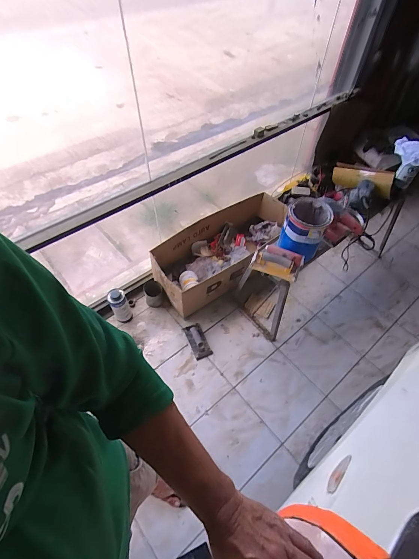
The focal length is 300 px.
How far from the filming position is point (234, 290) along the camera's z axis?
163.8 cm

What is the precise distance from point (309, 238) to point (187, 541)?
1189mm

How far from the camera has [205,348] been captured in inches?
57.31

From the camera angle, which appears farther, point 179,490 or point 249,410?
point 249,410

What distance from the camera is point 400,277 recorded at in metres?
1.836

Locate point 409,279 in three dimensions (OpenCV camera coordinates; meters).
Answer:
(1.215, -0.001, 1.813)

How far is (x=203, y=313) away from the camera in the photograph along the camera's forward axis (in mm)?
1618

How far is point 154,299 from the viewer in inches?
62.95

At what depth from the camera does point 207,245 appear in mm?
1740

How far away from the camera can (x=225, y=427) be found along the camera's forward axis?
4.144ft

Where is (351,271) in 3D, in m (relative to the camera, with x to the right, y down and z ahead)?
(0.929, -0.053, 1.945)

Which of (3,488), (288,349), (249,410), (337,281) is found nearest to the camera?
(3,488)

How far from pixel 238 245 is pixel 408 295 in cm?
107.0

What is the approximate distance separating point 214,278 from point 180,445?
1096mm

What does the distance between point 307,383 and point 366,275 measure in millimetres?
902

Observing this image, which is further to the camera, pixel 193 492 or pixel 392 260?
pixel 392 260

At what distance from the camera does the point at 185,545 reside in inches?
41.90

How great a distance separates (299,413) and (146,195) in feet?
3.818

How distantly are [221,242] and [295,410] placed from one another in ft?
3.128

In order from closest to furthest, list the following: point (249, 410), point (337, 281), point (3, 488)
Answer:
1. point (3, 488)
2. point (249, 410)
3. point (337, 281)

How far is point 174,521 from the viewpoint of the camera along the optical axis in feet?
3.622

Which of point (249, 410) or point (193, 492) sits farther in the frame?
point (249, 410)

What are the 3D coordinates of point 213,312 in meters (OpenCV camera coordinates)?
(0.021, 0.181, 1.623)
